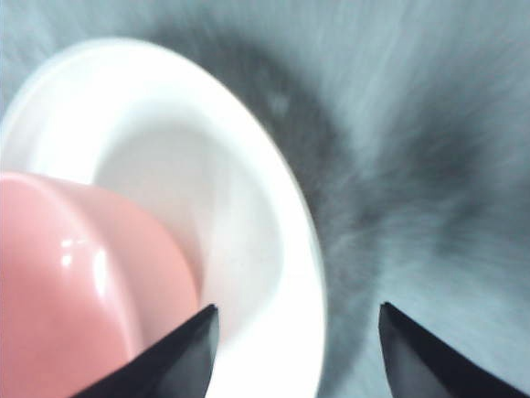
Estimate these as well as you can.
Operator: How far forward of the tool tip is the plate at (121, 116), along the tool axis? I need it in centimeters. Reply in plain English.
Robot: About 8.6 cm along the axis.
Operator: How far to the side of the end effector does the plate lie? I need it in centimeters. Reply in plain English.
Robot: It comes to 7.9 cm left.
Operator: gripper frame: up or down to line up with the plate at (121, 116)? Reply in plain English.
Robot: The gripper should go up.
